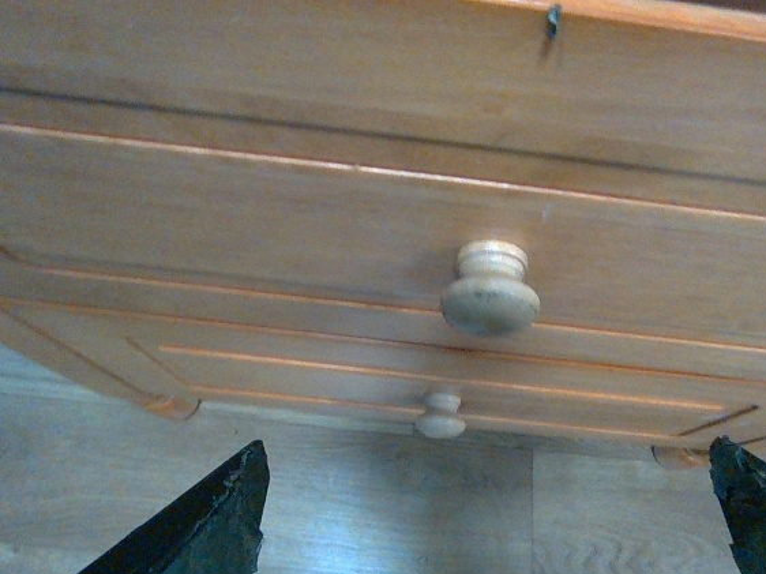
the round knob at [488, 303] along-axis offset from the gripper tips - 4.0 cm
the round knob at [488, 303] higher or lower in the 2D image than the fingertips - higher
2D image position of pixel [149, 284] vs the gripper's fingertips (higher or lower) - higher
